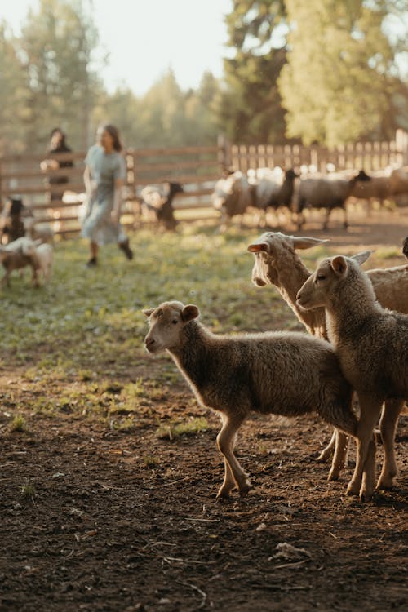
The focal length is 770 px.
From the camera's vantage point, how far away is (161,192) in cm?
2258

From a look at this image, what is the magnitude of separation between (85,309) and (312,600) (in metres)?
8.05

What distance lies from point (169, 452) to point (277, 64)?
4124 cm

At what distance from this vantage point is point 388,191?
21.9 m

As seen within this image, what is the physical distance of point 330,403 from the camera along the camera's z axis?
4926 mm

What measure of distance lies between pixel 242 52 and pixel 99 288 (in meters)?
35.7

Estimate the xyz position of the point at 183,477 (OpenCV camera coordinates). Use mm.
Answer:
(-145, 1200, 5371)

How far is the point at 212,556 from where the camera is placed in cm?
417

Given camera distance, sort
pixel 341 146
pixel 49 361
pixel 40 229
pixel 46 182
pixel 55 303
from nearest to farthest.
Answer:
1. pixel 49 361
2. pixel 55 303
3. pixel 40 229
4. pixel 46 182
5. pixel 341 146

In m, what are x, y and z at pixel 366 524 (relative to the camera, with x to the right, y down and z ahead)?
(0.96, 1.29, 4.53)

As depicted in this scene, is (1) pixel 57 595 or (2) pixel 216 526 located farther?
(2) pixel 216 526

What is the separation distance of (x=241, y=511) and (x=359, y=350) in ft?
4.10

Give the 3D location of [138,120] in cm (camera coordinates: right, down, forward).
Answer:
(-662, -1872, 7756)

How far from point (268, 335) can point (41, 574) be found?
7.17ft

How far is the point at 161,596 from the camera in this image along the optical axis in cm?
376

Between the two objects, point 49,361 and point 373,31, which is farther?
point 373,31

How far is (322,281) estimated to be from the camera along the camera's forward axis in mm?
5137

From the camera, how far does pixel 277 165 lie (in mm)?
25422

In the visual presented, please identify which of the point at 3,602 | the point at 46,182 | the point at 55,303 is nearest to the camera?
the point at 3,602

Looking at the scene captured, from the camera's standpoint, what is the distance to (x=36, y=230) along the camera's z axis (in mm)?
16031

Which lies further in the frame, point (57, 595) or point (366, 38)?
point (366, 38)

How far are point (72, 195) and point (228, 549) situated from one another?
20.2 m

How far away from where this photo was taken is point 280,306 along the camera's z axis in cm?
1079
